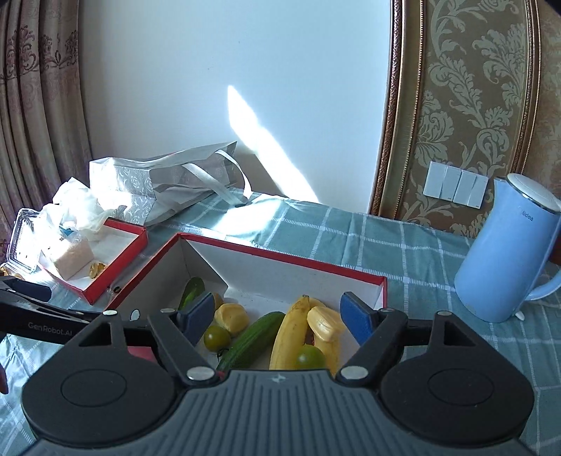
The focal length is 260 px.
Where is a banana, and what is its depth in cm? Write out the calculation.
Position in the image: (291, 336)
Opposite edges: (279, 328), (305, 339)
Span in the image = √((305 - 279)² + (339 - 328)²) = 28 px
Actual span ≈ 3.4 cm
Depth = focal length × actual span / span in the image = 260 × 3.4 / 28 = 31.6 cm
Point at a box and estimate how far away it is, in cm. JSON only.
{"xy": [265, 281], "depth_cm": 37.8}
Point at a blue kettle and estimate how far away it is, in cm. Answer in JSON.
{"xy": [499, 271], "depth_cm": 30.2}
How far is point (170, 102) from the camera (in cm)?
76.9
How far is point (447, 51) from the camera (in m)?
0.382
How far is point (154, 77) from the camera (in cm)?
73.1
